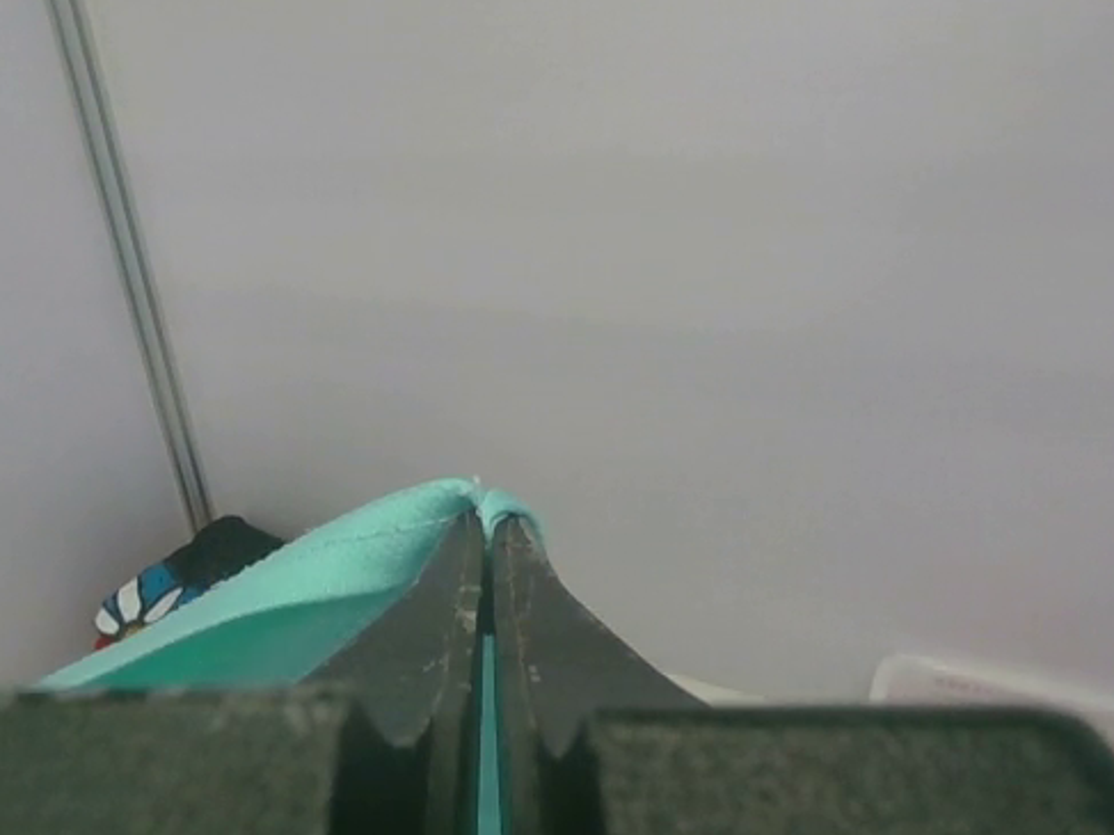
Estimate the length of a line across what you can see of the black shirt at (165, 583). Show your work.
Actual size ≈ 22.6 cm
Edge pixels: (94, 626), (257, 528)
Apparent size = √((257 - 94)² + (626 - 528)²) = 190 px
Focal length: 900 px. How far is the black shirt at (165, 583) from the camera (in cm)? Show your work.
Distance = focal length × actual size / apparent size = 900 × 22.6 / 190 = 107.1 cm
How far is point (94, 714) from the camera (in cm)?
3.3
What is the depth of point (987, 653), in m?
0.807
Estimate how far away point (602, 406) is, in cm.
87.7
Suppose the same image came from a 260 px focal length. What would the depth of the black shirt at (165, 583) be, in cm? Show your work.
Distance = focal length × actual size / apparent size = 260 × 22.6 / 190 = 30.9 cm
